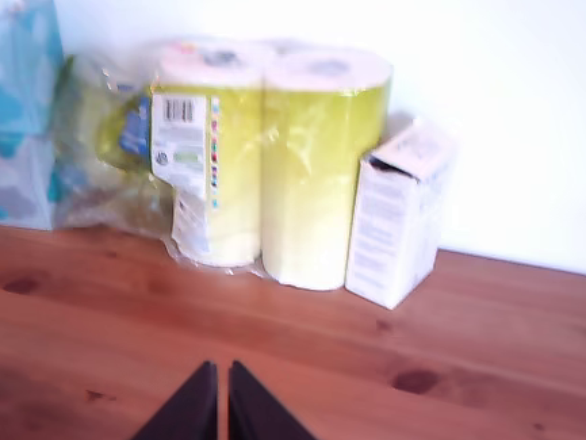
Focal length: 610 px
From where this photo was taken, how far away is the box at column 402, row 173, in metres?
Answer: 0.544
